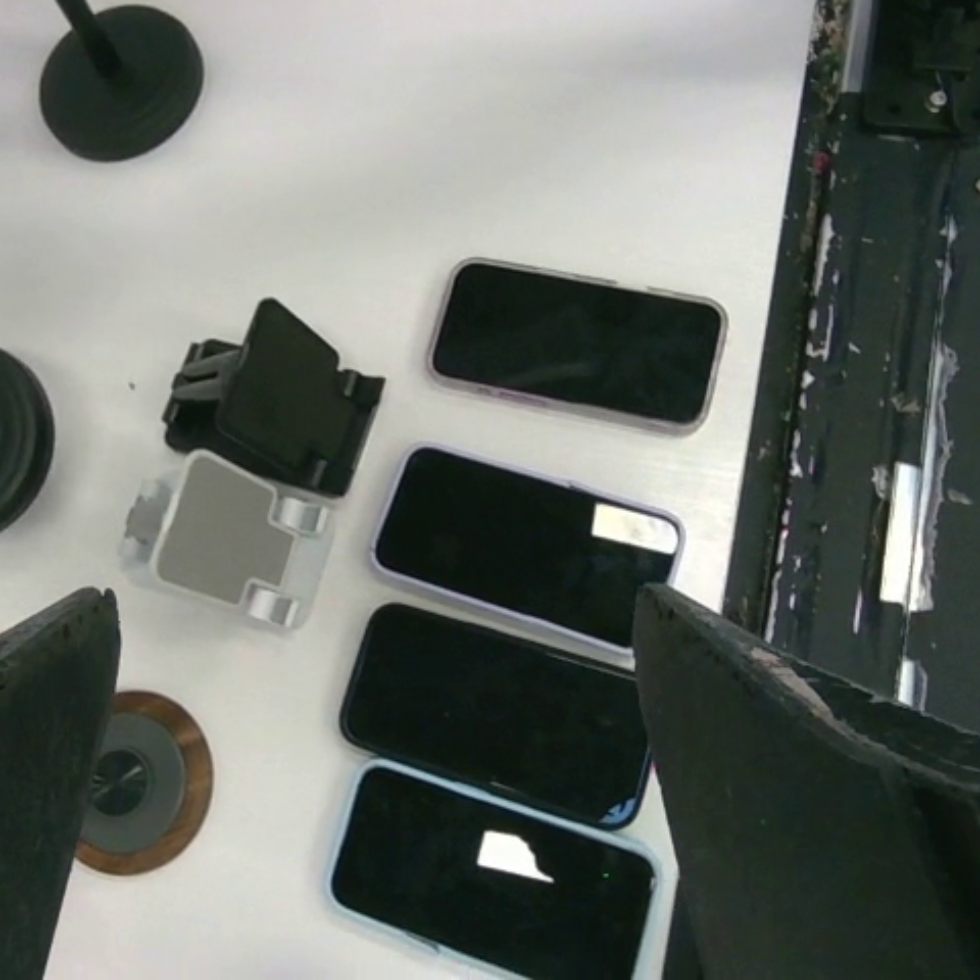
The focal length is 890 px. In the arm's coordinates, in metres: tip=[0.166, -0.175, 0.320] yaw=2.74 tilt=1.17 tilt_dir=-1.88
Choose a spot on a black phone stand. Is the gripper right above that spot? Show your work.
Black phone stand: at (264, 407)
Going straight down, the gripper lands at: (517, 691)
Offset right in the picture ≈ -0.110 m
Offset up in the picture ≈ 0.133 m
Picture right, in the arm's axes = (cos(yaw), sin(yaw)) = (cos(2.74), sin(2.74)) = (-0.920, 0.391)
Picture up, in the arm's axes = (-sin(yaw), cos(yaw)) = (-0.391, -0.920)
Move = offset right × picture right + offset up × picture up = -0.110 × (-0.920, 0.391) + 0.133 × (-0.391, -0.920) = (0.049, -0.165) m
Target = tip + move = (0.166, -0.175) + (0.049, -0.165) = (0.215, -0.340) m
Length of the move = √(0.049² + (-0.165)²) = 0.172 m
Lined up (within 0.02 m)? 0.172 ≥ 0.02, so no
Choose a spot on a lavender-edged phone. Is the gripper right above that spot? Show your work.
Lavender-edged phone: at (529, 546)
Going straight down, the gripper lands at: (517, 691)
Offset right in the picture ≈ 0.009 m
Offset up in the picture ≈ 0.072 m
Picture right, in the arm's axes = (cos(yaw), sin(yaw)) = (cos(2.74), sin(2.74)) = (-0.920, 0.391)
Picture up, in the arm's axes = (-sin(yaw), cos(yaw)) = (-0.391, -0.920)
Move = offset right × picture right + offset up × picture up = 0.009 × (-0.920, 0.391) + 0.072 × (-0.391, -0.920) = (-0.036, -0.063) m
Target = tip + move = (0.166, -0.175) + (-0.036, -0.063) = (0.130, -0.238) m
Length of the move = √((-0.036)² + (-0.063)²) = 0.073 m
Lined up (within 0.02 m)? 0.073 ≥ 0.02, so no
